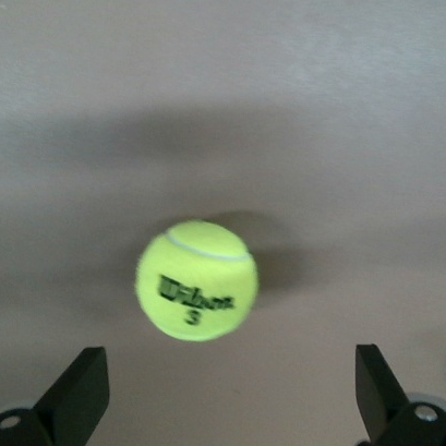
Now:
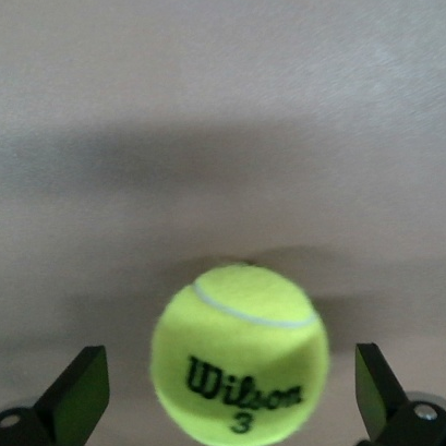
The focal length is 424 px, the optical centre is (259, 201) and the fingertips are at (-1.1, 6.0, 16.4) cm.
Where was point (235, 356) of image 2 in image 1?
[189, 275]
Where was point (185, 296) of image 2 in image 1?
[159, 238]
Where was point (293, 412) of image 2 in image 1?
[228, 314]
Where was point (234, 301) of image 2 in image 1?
[191, 242]
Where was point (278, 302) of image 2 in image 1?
[220, 244]
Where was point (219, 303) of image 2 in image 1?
[180, 243]
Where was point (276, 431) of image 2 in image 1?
[217, 326]
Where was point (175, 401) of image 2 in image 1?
[150, 304]
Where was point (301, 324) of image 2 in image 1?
[235, 258]
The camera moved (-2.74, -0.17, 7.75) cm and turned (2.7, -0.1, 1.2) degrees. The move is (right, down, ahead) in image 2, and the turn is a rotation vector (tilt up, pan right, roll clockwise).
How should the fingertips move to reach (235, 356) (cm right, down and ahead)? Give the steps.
In image 1: (189, 275)
Lens distortion: small
Corrected for the turn = (189, 275) rotated by (-2.7, 0.1, -1.2) degrees = (191, 297)
Parallax in y = 297 - 356 = -59 px
Pixels from centre = 297 - 201 = 96 px
Depth = (focal length × move down - pixels from centre × move ahead) / parallax = (424 × (-0.17) - 96 × 7.75) / (-59) = (-72.08 - 744) / (-59) = -816.08 / (-59) = 13.8 cm
Right of the camera = (x - centre x) × depth / focal length = (235 - 259) × 13.8 / 424 = -0.8 cm
Down from the camera = (y - centre y) × depth / focal length = (356 - 201) × 13.8 / 424 = 5.0 cm
From the fingertips = (right, down, depth) - fingertips = (-0.8, 5.0, 13.8) - (-1.1, 6.0, 16.4) = (0.3, -1.0, -2.6) cm
Between the fingers? maybe
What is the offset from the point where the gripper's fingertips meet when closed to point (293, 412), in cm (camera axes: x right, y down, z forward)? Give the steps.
In image 1: (228, 314)
Lens distortion: small
Corrected for the turn = (228, 314) rotated by (-2.7, 0.1, -1.2) degrees = (231, 336)
Parallax in y = 336 - 412 = -76 px
Pixels from centre = 336 - 201 = 135 px
Depth = (focal length × move down - pixels from centre × move ahead) / parallax = (424 × (-0.17) - 135 × 7.75) / (-76) = (-72.08 - 1046.25) / (-76) = -1118.33 / (-76) = 14.7 cm
Right of the camera = (x - centre x) × depth / focal length = (293 - 259) × 14.7 / 424 = 1.2 cm
Down from the camera = (y - centre y) × depth / focal length = (412 - 201) × 14.7 / 424 = 7.3 cm
From the fingertips = (right, down, depth) - fingertips = (1.2, 7.3, 14.7) - (-1.1, 6.0, 16.4) = (2.3, 1.3, -1.7) cm
Between the fingers? maybe
